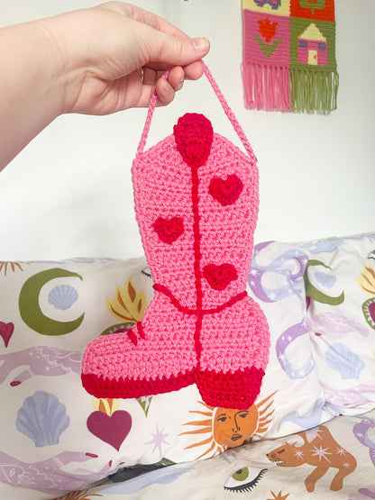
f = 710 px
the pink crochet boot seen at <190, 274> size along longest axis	28.0 centimetres.
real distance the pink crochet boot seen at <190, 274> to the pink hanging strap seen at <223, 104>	15.1 centimetres.
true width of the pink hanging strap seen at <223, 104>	9.7 centimetres.
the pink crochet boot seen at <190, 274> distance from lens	62.4 centimetres.
